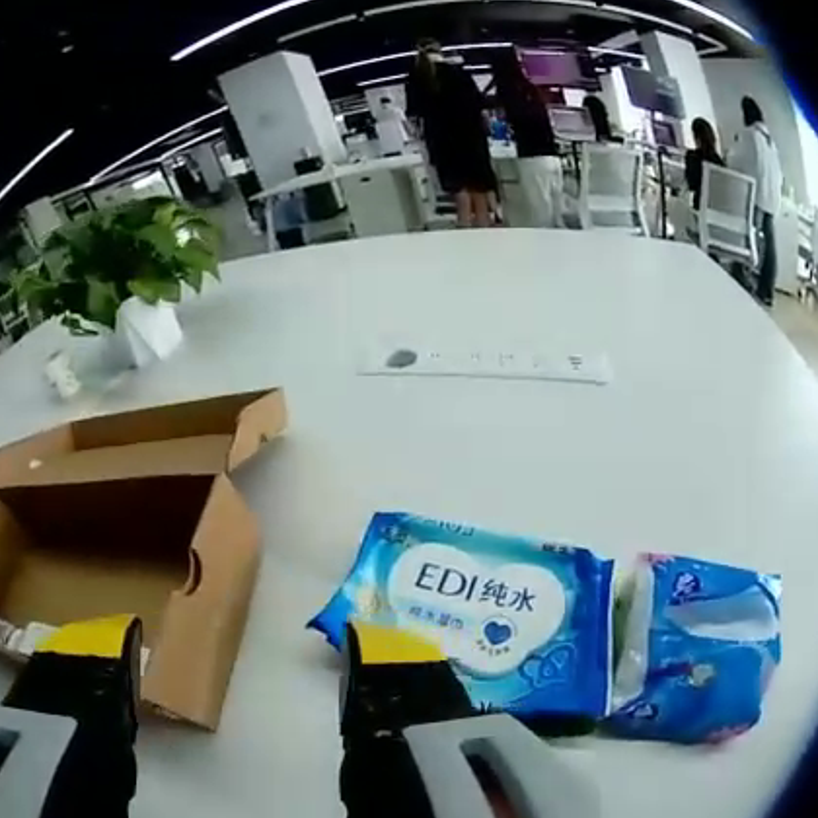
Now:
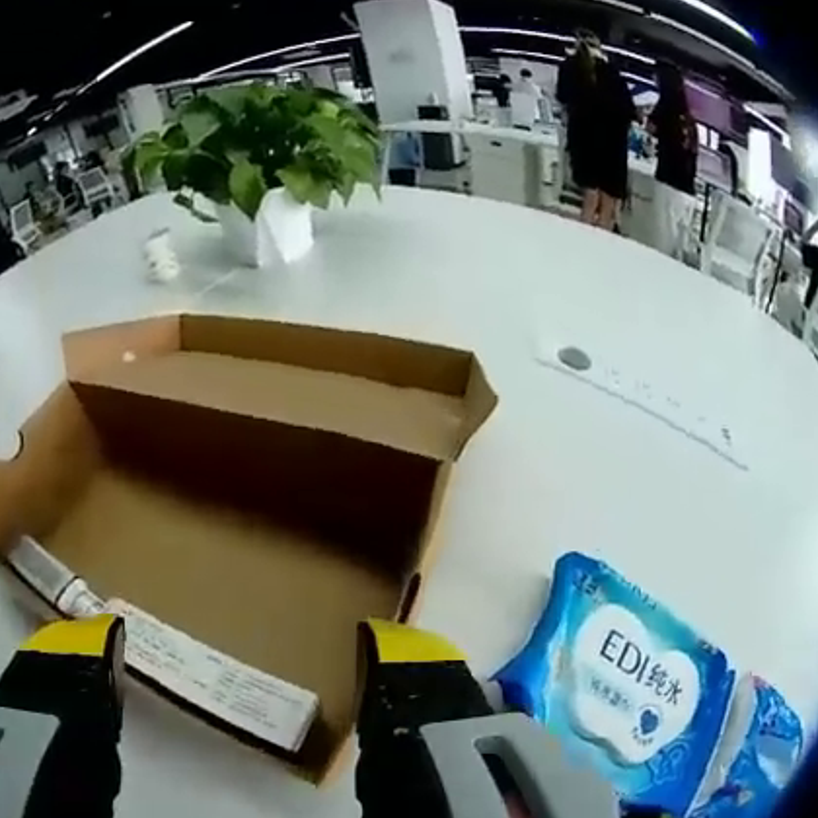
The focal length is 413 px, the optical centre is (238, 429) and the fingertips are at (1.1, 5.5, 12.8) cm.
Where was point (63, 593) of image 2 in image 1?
[8, 639]
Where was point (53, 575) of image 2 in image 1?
[1, 629]
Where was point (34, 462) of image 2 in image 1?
out of view
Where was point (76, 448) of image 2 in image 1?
[6, 538]
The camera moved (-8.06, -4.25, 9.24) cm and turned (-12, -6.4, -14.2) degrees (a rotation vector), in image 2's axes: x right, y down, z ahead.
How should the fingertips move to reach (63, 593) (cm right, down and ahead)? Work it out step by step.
Same point in image 1: (8, 639)
Lens distortion: too large to triangulate
Depth by eye ≈ 24.3 cm
Right of the camera ≈ -11.7 cm
Down from the camera ≈ 10.9 cm
Offset = (right, down, depth) − fingertips = (-11.7, 10.9, 24.3) − (1.1, 5.5, 12.8) = (-12.8, 5.4, 11.5) cm
Between the fingers? no
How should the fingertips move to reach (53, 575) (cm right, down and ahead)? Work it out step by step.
Same point in image 1: (1, 629)
Lens distortion: too large to triangulate
Depth by eye ≈ 25.5 cm
Right of the camera ≈ -12.9 cm
Down from the camera ≈ 10.2 cm
Offset = (right, down, depth) − fingertips = (-12.9, 10.2, 25.5) − (1.1, 5.5, 12.8) = (-14.0, 4.7, 12.7) cm
Between the fingers? no
